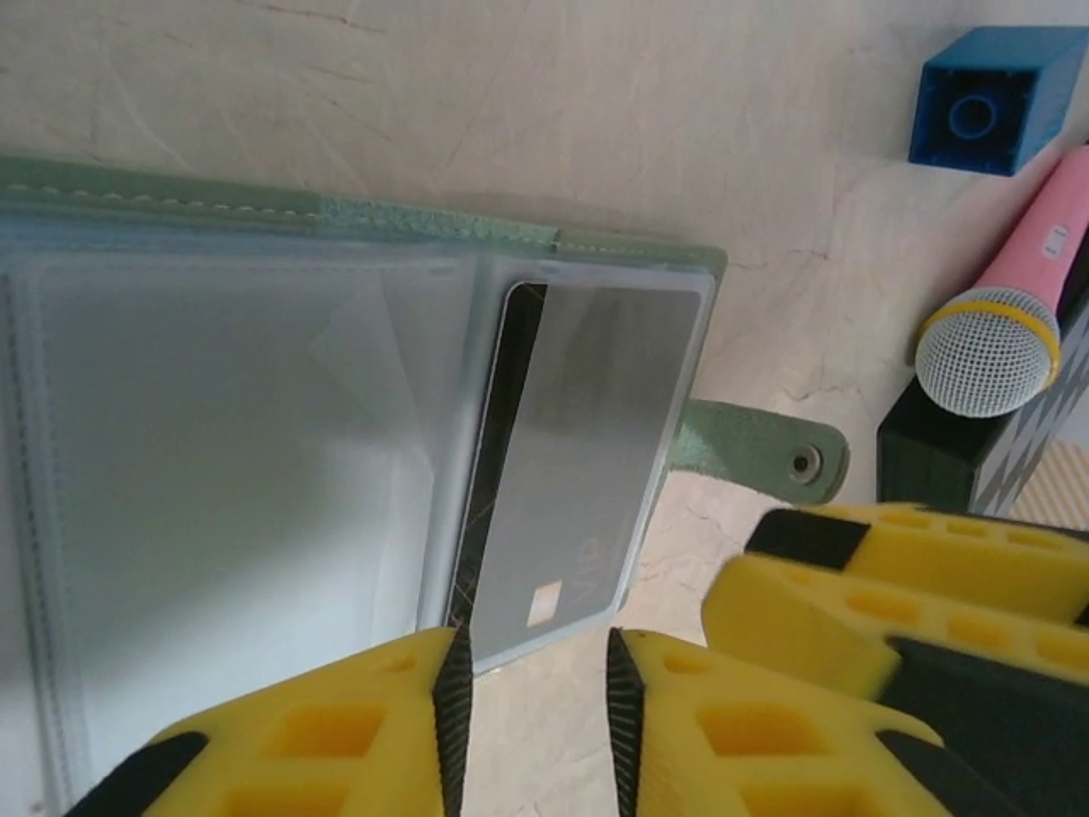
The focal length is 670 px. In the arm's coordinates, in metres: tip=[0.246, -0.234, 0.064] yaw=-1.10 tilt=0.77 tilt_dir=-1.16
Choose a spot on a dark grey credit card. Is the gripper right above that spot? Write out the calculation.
Dark grey credit card: pixel (579, 462)
Spot straight below the gripper: (371, 524)
Offset right in the image ~ 0.044 m
Offset up in the image ~ -0.002 m
Image right, in the arm's axes = (cos(yaw), sin(yaw)) = (cos(-1.10), sin(-1.10)) = (0.454, -0.891)
Image up, in the arm's axes = (-sin(yaw), cos(yaw)) = (0.891, 0.454)
Move = offset right * image right + offset up * image up = 0.044 * (0.454, -0.891) + (-0.002) * (0.891, 0.454) = (0.018, -0.040) m
New position = tip + move = (0.246, -0.234) + (0.018, -0.040) = (0.264, -0.274) m
Distance to move = sqrt(0.018**2 + (-0.040)**2) = 0.044 m
Lined up (within 0.02 m)? 0.044 >= 0.02, so no
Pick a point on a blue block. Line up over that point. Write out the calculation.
Blue block: pixel (979, 106)
Spot straight below the gripper: (371, 524)
Offset right in the image ~ 0.206 m
Offset up in the image ~ 0.059 m
Image right, in the arm's axes = (cos(yaw), sin(yaw)) = (cos(-1.10), sin(-1.10)) = (0.454, -0.891)
Image up, in the arm's axes = (-sin(yaw), cos(yaw)) = (0.891, 0.454)
Move = offset right * image right + offset up * image up = 0.206 * (0.454, -0.891) + 0.059 * (0.891, 0.454) = (0.146, -0.157) m
New position = tip + move = (0.246, -0.234) + (0.146, -0.157) = (0.392, -0.391) m
Distance to move = sqrt(0.146**2 + (-0.157)**2) = 0.214 m
Lined up to begin with (within 0.02 m)? 0.214 >= 0.02, so no
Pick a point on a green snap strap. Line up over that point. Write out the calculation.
Green snap strap: pixel (758, 446)
Spot straight below the gripper: (371, 524)
Offset right in the image ~ 0.098 m
Offset up in the image ~ -0.016 m, after correcting for the viewing angle (in raw pixels, the point is above the landing spot)
Image right, in the arm's axes = (cos(yaw), sin(yaw)) = (cos(-1.10), sin(-1.10)) = (0.454, -0.891)
Image up, in the arm's axes = (-sin(yaw), cos(yaw)) = (0.891, 0.454)
Move = offset right * image right + offset up * image up = 0.098 * (0.454, -0.891) + (-0.016) * (0.891, 0.454) = (0.030, -0.095) m
New position = tip + move = (0.246, -0.234) + (0.030, -0.095) = (0.276, -0.329) m
Distance to move = sqrt(0.030**2 + (-0.095)**2) = 0.100 m
Lined up to begin with (within 0.02 m)? 0.100 >= 0.02, so no
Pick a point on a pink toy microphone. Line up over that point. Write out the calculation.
Pink toy microphone: pixel (996, 332)
Spot straight below the gripper: (371, 524)
Offset right in the image ~ 0.260 m
Offset up in the image ~ -0.026 m, after correcting for the viewing angle (in raw pixels, the point is above the landing spot)
Image right, in the arm's axes = (cos(yaw), sin(yaw)) = (cos(-1.10), sin(-1.10)) = (0.454, -0.891)
Image up, in the arm's axes = (-sin(yaw), cos(yaw)) = (0.891, 0.454)
Move = offset right * image right + offset up * image up = 0.260 * (0.454, -0.891) + (-0.026) * (0.891, 0.454) = (0.095, -0.243) m
New position = tip + move = (0.246, -0.234) + (0.095, -0.243) = (0.341, -0.477) m
Distance to move = sqrt(0.095**2 + (-0.243)**2) = 0.261 m
Lined up to begin with (within 0.02 m)? 0.261 >= 0.02, so no
